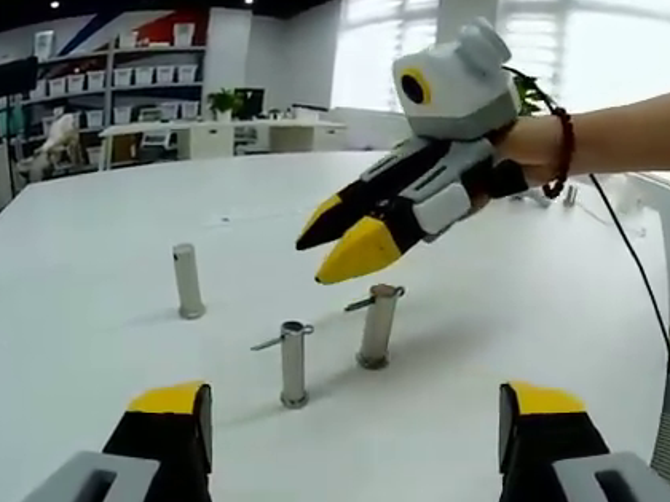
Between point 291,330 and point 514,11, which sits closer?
point 291,330

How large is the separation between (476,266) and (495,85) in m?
0.292

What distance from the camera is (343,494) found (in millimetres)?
148

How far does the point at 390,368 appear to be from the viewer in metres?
0.245

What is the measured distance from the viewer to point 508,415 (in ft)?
0.278

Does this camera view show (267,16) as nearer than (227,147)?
No

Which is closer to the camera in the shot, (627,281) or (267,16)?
(627,281)

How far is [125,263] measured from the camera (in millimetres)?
353

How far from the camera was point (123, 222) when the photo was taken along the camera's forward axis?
1.539 ft

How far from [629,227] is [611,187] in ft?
1.361

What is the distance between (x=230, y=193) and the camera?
25.43 inches

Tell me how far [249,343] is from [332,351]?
6.7cm

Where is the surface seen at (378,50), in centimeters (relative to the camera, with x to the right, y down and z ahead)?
(48.3, -230.5, 337.2)

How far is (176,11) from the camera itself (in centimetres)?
381.9

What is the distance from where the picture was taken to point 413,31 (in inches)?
113.92

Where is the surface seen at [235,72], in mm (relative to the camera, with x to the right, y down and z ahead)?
(-1598, -2786, 4625)

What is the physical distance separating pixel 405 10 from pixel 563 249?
11.576 feet
